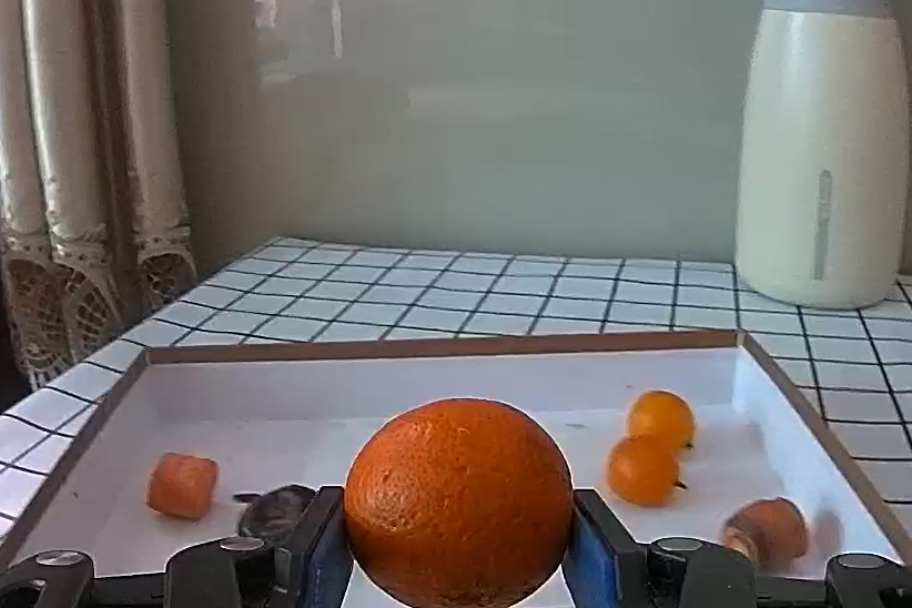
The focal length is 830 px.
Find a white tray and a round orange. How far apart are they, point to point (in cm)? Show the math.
White tray: pixel (272, 412), depth ≈ 44.3 cm
Round orange: pixel (457, 502), depth ≈ 12.7 cm
Offset in the image plane ≈ 10.6 cm
Depth offset = 44.3 - 12.7 = 31.6 cm
Distance = √(offset in the image plane² + depth offset²) = √(10.6² + 31.6²) = 33.3 cm
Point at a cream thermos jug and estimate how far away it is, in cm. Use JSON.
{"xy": [827, 101], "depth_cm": 52.5}
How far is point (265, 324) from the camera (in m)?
0.592
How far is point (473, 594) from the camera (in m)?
0.128
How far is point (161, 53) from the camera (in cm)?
71.7
